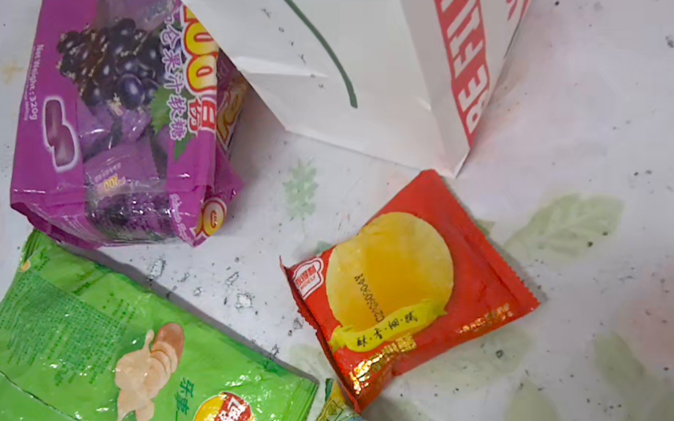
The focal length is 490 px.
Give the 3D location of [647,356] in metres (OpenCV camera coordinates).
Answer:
(0.132, 0.058, 0.198)

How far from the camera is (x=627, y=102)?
0.805 ft

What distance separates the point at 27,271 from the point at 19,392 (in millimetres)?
75

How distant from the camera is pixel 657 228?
217 millimetres

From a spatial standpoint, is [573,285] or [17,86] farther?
[17,86]

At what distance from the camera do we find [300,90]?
25.5cm

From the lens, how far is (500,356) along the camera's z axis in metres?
0.219

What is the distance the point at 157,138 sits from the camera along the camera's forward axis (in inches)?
10.67

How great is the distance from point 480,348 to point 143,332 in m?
0.196

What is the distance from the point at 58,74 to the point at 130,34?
47mm

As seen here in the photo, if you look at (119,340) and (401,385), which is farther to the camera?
(119,340)

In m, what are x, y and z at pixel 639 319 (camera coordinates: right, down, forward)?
(0.131, 0.045, 0.205)

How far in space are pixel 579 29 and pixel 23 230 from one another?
0.381 m

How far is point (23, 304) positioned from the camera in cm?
30.9

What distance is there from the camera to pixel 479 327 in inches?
8.51

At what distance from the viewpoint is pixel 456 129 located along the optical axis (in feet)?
0.787

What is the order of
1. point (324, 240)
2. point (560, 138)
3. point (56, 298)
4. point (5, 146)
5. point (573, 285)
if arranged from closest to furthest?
point (573, 285)
point (560, 138)
point (324, 240)
point (56, 298)
point (5, 146)

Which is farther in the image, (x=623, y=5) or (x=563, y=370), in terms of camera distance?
(x=623, y=5)

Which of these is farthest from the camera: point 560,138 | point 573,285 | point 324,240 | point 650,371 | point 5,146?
point 5,146

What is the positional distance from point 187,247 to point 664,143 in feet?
0.853

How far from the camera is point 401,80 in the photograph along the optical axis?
207 millimetres

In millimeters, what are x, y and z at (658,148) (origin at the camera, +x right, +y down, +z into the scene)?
(147, -24, 231)

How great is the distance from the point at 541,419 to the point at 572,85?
0.506ft
